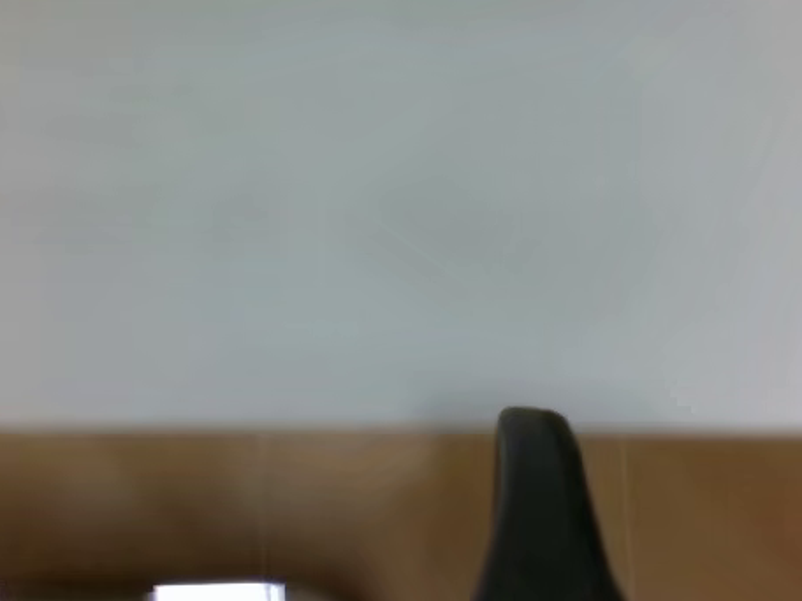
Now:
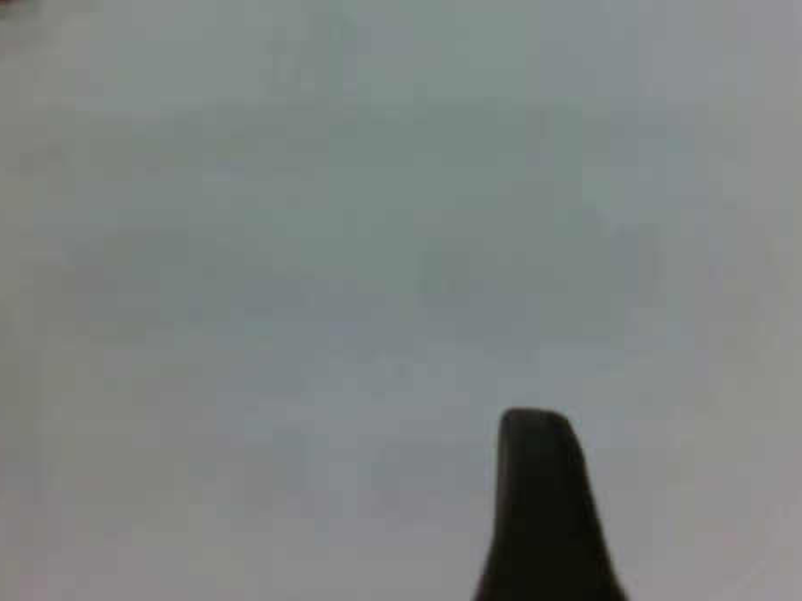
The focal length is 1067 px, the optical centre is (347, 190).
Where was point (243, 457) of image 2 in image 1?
[223, 204]
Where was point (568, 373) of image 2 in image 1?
[581, 116]
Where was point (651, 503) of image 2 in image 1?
[657, 256]
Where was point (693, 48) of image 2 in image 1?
out of view
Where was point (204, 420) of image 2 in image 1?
[180, 163]
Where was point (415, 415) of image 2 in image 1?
[410, 161]
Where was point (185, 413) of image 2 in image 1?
[158, 155]
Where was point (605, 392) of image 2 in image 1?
[619, 138]
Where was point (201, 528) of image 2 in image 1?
[180, 277]
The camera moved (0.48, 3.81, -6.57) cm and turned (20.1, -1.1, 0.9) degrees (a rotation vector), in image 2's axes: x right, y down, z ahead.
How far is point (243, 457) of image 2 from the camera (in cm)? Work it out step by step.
Same point in image 1: (223, 204)
Lens distortion: small
Without the rotation = (223, 204) rotated by (-20.1, 1.1, -0.9) degrees = (239, 598)
Shift in y = 598 - 457 = 141 px
Pixels from centre = 598 - 190 = 408 px
Depth = (focal length * move down - pixels from centre * move ahead) / shift = (1067 * 3.81 - 408 * (-6.57)) / 141 = (4065.27 - (-2680.56)) / 141 = 6745.83 / 141 = 47.8 cm
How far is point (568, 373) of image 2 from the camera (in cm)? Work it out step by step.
Same point in image 1: (581, 116)
Lens distortion: small
Without the rotation = (581, 116) rotated by (-20.1, 1.1, -0.9) degrees = (614, 495)
Shift in y = 495 - 373 = 122 px
Pixels from centre = 495 - 190 = 305 px
Depth = (focal length * move down - pixels from centre * move ahead) / shift = (1067 * 3.81 - 305 * (-6.57)) / 122 = (4065.27 - (-2003.85)) / 122 = 6069.12 / 122 = 49.7 cm
